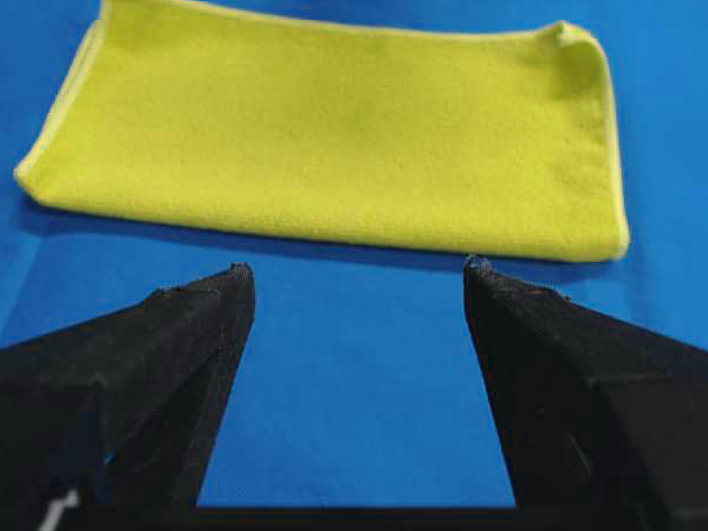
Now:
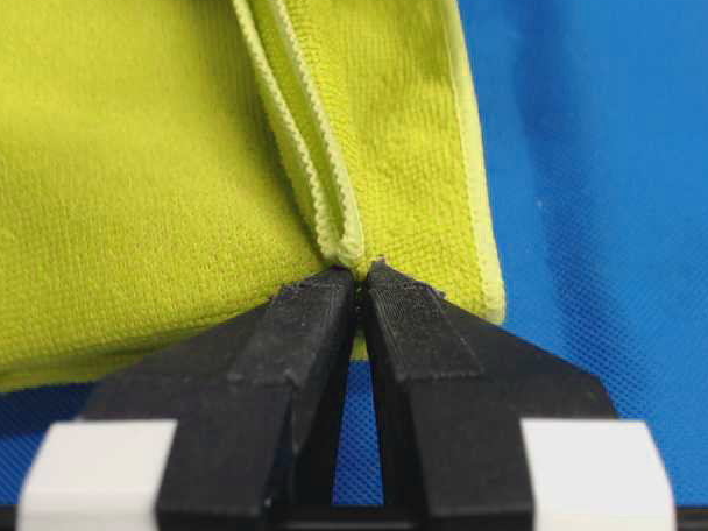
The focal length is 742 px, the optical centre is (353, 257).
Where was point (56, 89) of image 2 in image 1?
[397, 179]
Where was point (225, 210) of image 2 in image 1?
[474, 225]
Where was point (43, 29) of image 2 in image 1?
[391, 158]
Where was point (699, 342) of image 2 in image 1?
[674, 320]
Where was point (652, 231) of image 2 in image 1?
[656, 275]
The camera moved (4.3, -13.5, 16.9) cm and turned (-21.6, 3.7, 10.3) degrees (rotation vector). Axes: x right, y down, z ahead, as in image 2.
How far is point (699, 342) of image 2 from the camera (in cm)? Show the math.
Match in image 1: (674, 320)
Lens distortion: small
Without the rotation = (674, 320) rotated by (21.6, -3.7, -10.3) degrees = (614, -20)
Parallax in y = -20 - 342 = -362 px
Pixels from centre = -20 - 257 = -277 px
Depth = (focal length * move down - pixels from centre * move ahead) / parallax = (742 * (-13.5) - (-277) * 16.9) / (-362) = (-10017 - (-4681.3)) / (-362) = -5335.7 / (-362) = 14.7 cm
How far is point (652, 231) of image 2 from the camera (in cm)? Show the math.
Match in image 1: (656, 275)
Lens distortion: small
Without the rotation = (656, 275) rotated by (21.6, -3.7, -10.3) degrees = (595, -67)
Parallax in y = -67 - 231 = -298 px
Pixels from centre = -67 - 257 = -324 px
Depth = (focal length * move down - pixels from centre * move ahead) / parallax = (742 * (-13.5) - (-324) * 16.9) / (-298) = (-10017 - (-5475.6)) / (-298) = -4541.4 / (-298) = 15.2 cm
